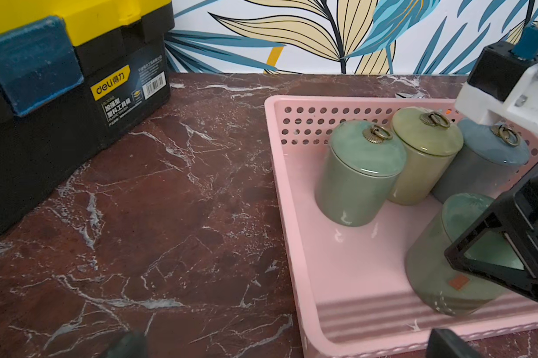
In a horizontally flipped copy of this photo, which side of the yellow-green canister near (449, 290) would the olive-green tea canister near (367, 155) be on: left or right?
right

If the column index for the olive-green tea canister near (367, 155) were accidentally copied from the yellow-green canister near (449, 290), would it be too small or too large, with columns numbered left to right?
too large

If the image were flipped top to bottom before planning, on which side, left or right, would the pink basket near (364, 317) appear?
right

